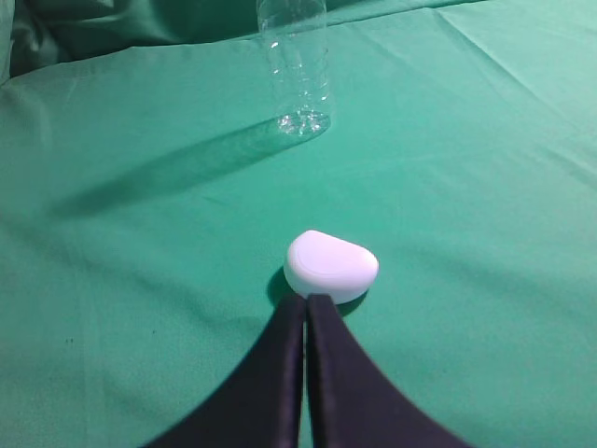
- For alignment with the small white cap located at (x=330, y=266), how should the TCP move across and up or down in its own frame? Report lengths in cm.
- Right by 2cm, down by 6cm
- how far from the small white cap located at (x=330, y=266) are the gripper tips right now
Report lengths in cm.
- Around 15cm
